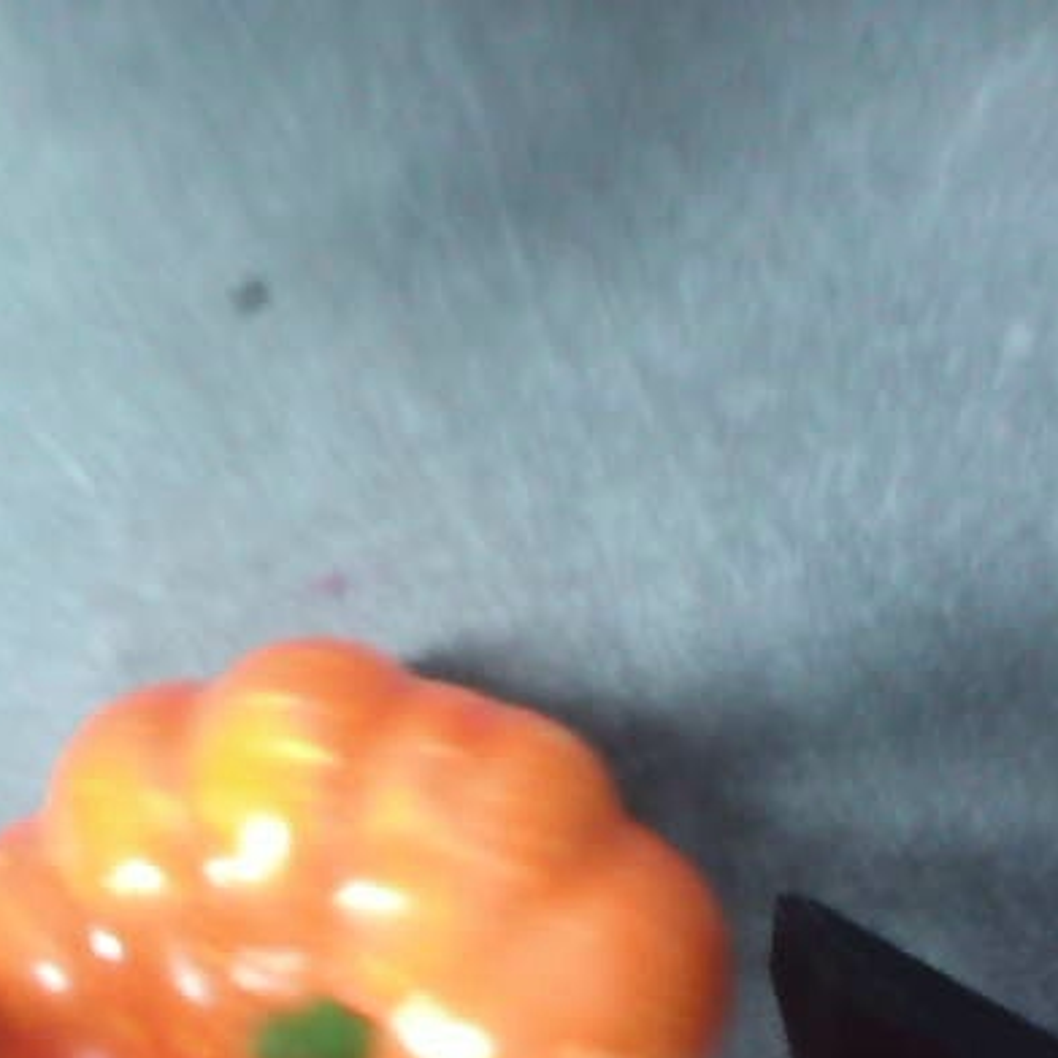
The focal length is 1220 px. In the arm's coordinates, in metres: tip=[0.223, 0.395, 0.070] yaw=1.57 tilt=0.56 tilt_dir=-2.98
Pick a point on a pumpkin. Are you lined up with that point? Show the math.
Pumpkin: pixel (334, 837)
Spot straight below the gripper: (364, 938)
Error right in the picture ≈ -0.002 m
Error up in the picture ≈ 0.009 m
Picture right, in the arm's axes = (cos(yaw), sin(yaw)) = (cos(1.57), sin(1.57)) = (0.001, 1.000)
Picture up, in the arm's axes = (-sin(yaw), cos(yaw)) = (-1.000, 0.001)
Move = error right · picture right + error up · picture up = -0.002 · (0.001, 1.000) + 0.009 · (-1.000, 0.001) = (-0.009, -0.002) m
Goal = tip + move = (0.223, 0.395) + (-0.009, -0.002) = (0.214, 0.393) m
Length of the move = √((-0.009)² + (-0.002)²) = 0.009 m
Lined up (within 0.02 m)? 0.009 < 0.02, so yes
